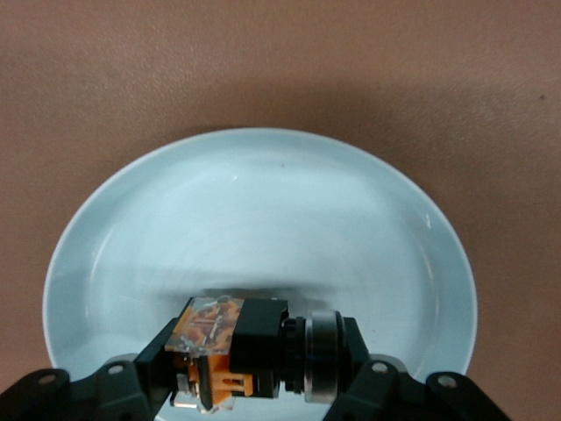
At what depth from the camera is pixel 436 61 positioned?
0.133 m

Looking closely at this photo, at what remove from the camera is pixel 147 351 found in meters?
0.123

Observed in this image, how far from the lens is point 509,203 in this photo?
0.152 meters

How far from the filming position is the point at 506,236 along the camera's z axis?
0.157 meters

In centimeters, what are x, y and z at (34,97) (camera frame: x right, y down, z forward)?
(-9.8, -4.6, 13.3)

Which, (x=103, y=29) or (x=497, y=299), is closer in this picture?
(x=103, y=29)

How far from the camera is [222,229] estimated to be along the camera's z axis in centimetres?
15.0

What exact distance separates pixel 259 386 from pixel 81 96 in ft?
0.428

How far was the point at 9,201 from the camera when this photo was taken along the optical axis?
0.479 feet

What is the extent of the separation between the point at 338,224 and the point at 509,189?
78mm

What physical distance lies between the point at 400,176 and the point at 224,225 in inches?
2.97

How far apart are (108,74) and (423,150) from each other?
13.1 cm

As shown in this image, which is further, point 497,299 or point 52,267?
point 497,299

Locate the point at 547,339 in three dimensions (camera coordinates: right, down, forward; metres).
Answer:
(0.138, 0.066, 0.176)

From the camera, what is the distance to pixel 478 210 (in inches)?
6.02

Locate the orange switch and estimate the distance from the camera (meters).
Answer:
(242, 347), 0.121 meters

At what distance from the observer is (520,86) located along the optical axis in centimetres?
13.7
